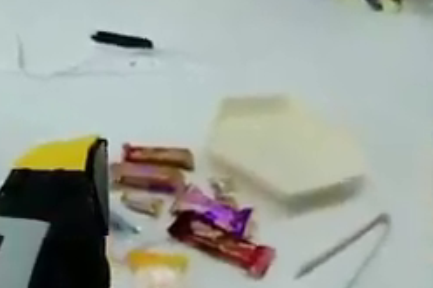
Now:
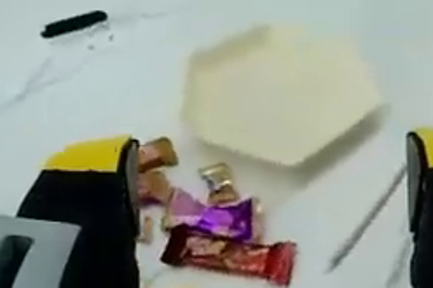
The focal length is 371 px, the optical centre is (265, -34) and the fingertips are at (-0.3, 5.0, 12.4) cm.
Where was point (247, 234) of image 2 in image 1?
[240, 232]
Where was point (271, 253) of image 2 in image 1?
[256, 251]
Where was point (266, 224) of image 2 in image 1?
[256, 231]
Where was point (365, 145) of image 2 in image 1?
[344, 203]
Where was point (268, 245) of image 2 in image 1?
[255, 244]
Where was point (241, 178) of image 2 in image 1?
[243, 194]
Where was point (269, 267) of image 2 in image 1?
[252, 260]
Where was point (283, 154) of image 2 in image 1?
[284, 184]
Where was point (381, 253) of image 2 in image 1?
[335, 278]
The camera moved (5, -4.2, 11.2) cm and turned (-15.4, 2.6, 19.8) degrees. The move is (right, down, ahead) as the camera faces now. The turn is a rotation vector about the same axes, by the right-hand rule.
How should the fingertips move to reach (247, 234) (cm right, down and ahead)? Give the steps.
Match in image 1: (240, 232)
Lens distortion: significant, but it mostly cancels in the depth
Corrected for the turn = (240, 232) rotated by (15.4, -2.6, -19.8) degrees = (292, 101)
Parallax in y = 101 - 234 = -133 px
Pixels from centre = 101 - (-34) = 135 px
Depth = (focal length * move down - pixels from centre * move ahead) / parallax = (371 * (-4.2) - 135 * 11.2) / (-133) = (-1558.2 - 1512) / (-133) = -3070.2 / (-133) = 23.1 cm
Right of the camera ≈ -1.4 cm
Down from the camera ≈ 20.6 cm
From the fingertips = (right, down, depth) - fingertips = (-1.4, 20.6, 23.1) - (-0.3, 5.0, 12.4) = (-1.1, 15.6, 10.7) cm
Between the fingers? no
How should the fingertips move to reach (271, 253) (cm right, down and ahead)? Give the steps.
Match in image 1: (256, 251)
Lens distortion: significant, but it mostly cancels in the depth
Corrected for the turn = (256, 251) rotated by (15.4, -2.6, -19.8) degrees = (309, 109)
Parallax in y = 109 - 253 = -144 px
Pixels from centre = 109 - (-34) = 143 px
Depth = (focal length * move down - pixels from centre * move ahead) / parallax = (371 * (-4.2) - 143 * 11.2) / (-144) = (-1558.2 - 1601.6) / (-144) = -3159.8 / (-144) = 21.9 cm
Right of the camera ≈ 0.4 cm
Down from the camera ≈ 21.8 cm
From the fingertips = (right, down, depth) - fingertips = (0.4, 21.8, 21.9) - (-0.3, 5.0, 12.4) = (0.7, 16.8, 9.5) cm
Between the fingers? no
